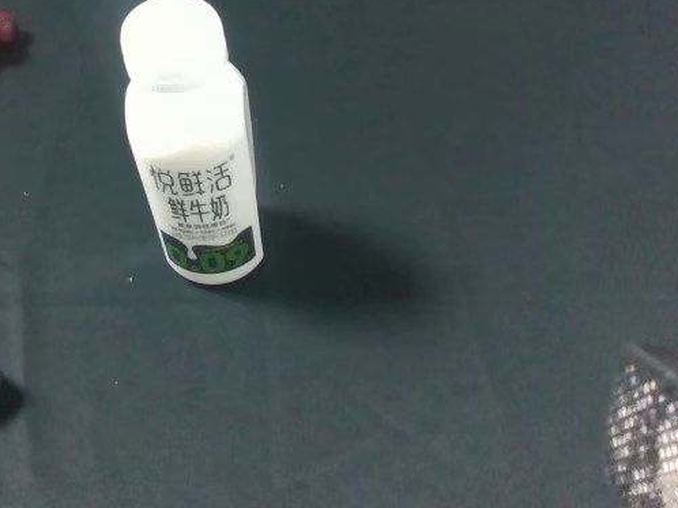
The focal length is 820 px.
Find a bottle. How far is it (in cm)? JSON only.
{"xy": [187, 100], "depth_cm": 33.3}
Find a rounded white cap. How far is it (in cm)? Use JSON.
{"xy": [172, 37], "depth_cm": 32.8}
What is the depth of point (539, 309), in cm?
40.0
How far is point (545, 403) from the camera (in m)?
0.369
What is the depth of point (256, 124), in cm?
49.7
